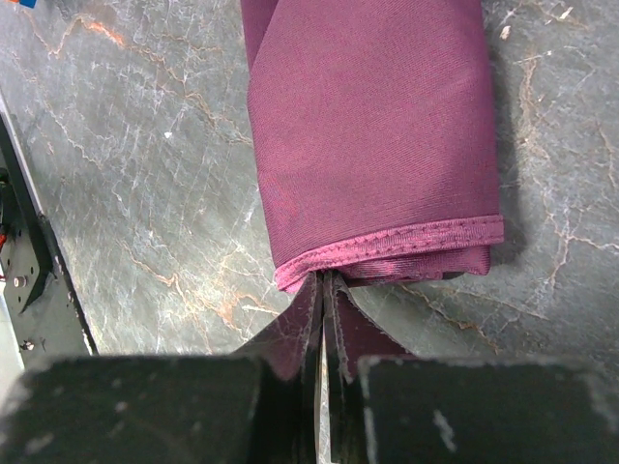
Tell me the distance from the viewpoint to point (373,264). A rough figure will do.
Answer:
122 mm
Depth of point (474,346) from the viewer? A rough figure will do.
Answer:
130 mm
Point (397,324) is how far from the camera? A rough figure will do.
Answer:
147 mm
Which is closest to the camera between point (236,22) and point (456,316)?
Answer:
point (456,316)
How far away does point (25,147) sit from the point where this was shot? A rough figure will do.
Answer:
381 mm
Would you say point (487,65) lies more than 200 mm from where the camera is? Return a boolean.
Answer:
false
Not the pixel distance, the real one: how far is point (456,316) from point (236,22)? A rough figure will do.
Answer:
164 mm
